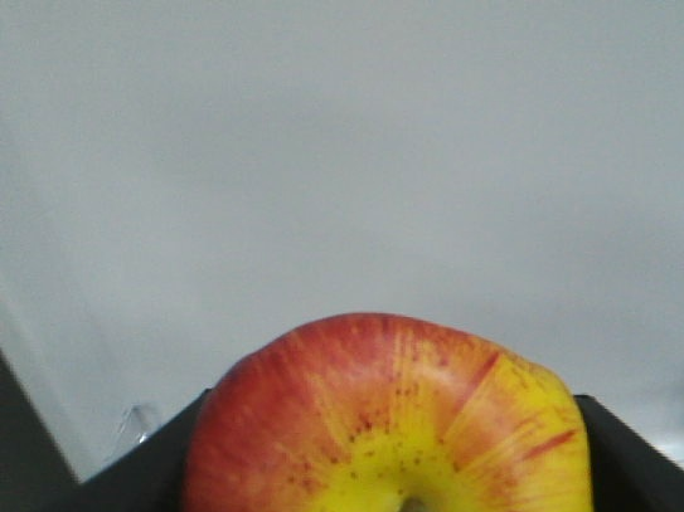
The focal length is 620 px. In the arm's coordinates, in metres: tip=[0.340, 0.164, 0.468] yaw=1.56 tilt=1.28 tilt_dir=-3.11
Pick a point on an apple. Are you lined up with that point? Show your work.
Apple: at (389, 464)
Going straight down, the gripper lands at: (399, 437)
Error right in the picture ≈ 0.002 m
Error up in the picture ≈ -0.025 m
Picture right, in the arm's axes = (cos(yaw), sin(yaw)) = (cos(1.56), sin(1.56)) = (0.011, 1.000)
Picture up, in the arm's axes = (-sin(yaw), cos(yaw)) = (-1.000, 0.011)
Move = error right · picture right + error up · picture up = 0.002 · (0.011, 1.000) + (-0.025) · (-1.000, 0.011) = (0.025, 0.002) m
Goal = tip + move = (0.340, 0.164) + (0.025, 0.002) = (0.365, 0.166) m
Distance to move = √(0.025² + 0.002²) = 0.025 m
Lined up (within 0.02 m)? 0.025 ≥ 0.02, so no
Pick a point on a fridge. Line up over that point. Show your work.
Fridge: at (403, 164)
Going straight down, the gripper lands at: (399, 437)
Error right in the picture ≈ 0.003 m
Error up in the picture ≈ 0.116 m
Picture right, in the arm's axes = (cos(yaw), sin(yaw)) = (cos(1.56), sin(1.56)) = (0.011, 1.000)
Picture up, in the arm's axes = (-sin(yaw), cos(yaw)) = (-1.000, 0.011)
Move = error right · picture right + error up · picture up = 0.003 · (0.011, 1.000) + 0.116 · (-1.000, 0.011) = (-0.116, 0.004) m
Goal = tip + move = (0.340, 0.164) + (-0.116, 0.004) = (0.224, 0.168) m
Distance to move = √((-0.116)² + 0.004²) = 0.116 m
Already lined up (within 0.02 m)? 0.116 ≥ 0.02, so no
